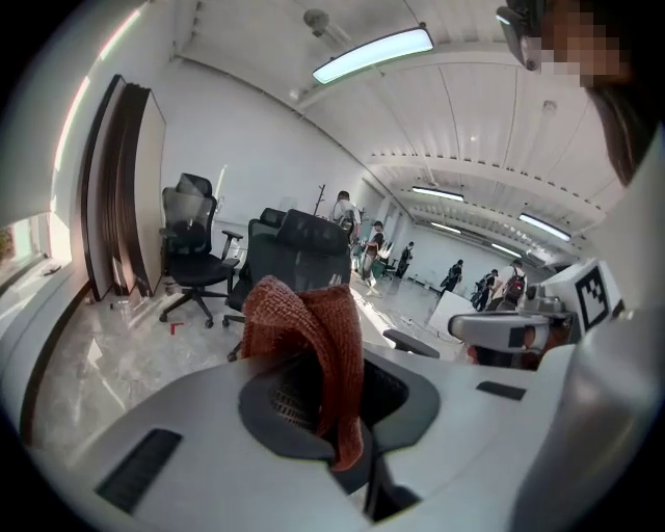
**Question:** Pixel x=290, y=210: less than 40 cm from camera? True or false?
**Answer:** False.

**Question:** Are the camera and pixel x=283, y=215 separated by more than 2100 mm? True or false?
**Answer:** False.

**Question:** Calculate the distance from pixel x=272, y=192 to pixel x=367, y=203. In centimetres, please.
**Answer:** Around 253.7 cm.

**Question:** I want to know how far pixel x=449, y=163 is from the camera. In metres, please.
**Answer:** The camera is 2.049 m from pixel x=449, y=163.

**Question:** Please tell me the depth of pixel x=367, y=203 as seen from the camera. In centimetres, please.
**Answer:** Somewhere near 392.2 cm.

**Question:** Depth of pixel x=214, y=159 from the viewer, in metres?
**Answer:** Its depth is about 1.526 m.

